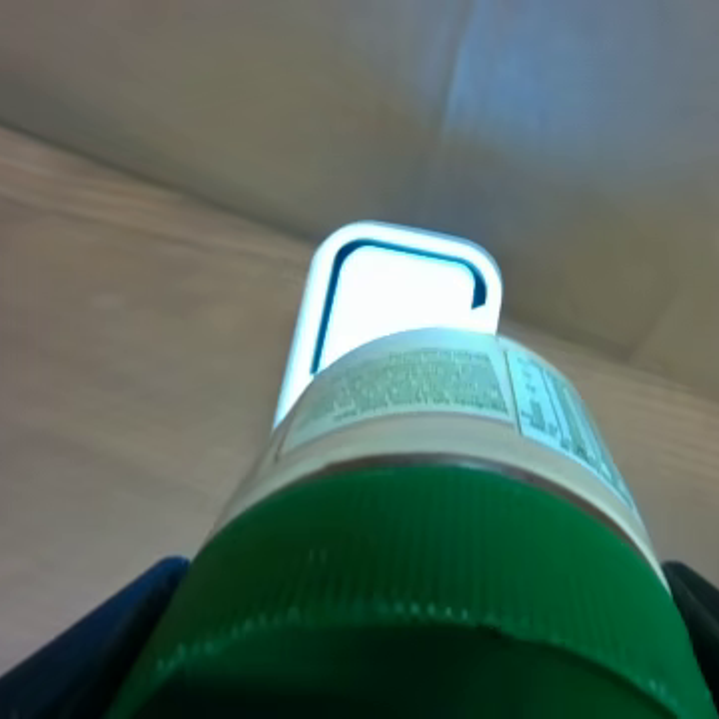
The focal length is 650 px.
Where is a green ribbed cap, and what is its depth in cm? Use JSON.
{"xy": [412, 590], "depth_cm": 6.0}
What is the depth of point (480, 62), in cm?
28.3
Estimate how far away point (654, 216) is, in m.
0.320
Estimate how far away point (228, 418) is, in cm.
35.2
